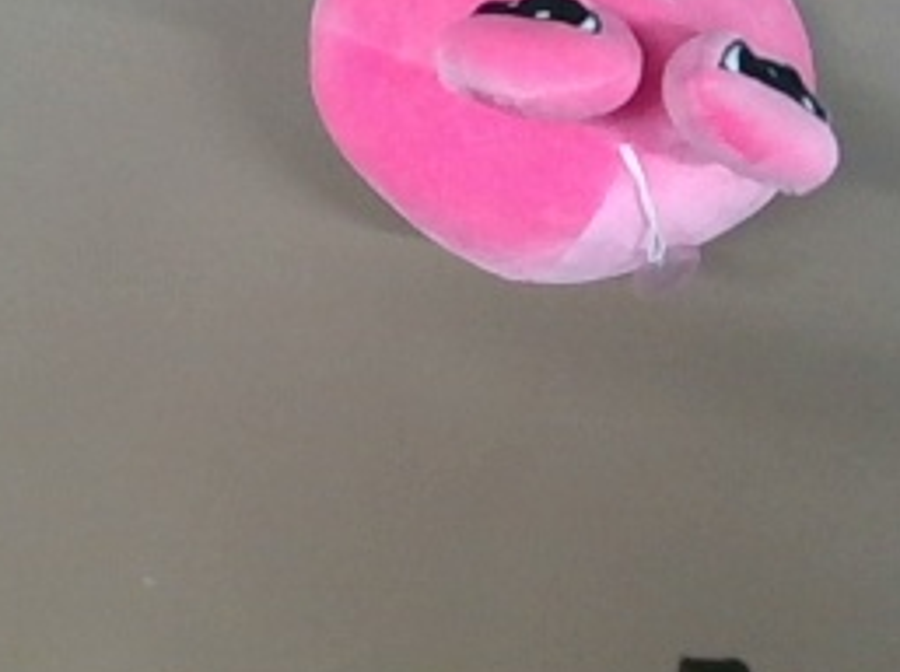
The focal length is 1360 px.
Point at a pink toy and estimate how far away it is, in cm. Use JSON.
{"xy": [558, 68], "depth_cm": 39.1}
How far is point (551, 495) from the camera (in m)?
0.62
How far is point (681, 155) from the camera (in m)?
0.44
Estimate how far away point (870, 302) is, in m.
0.59
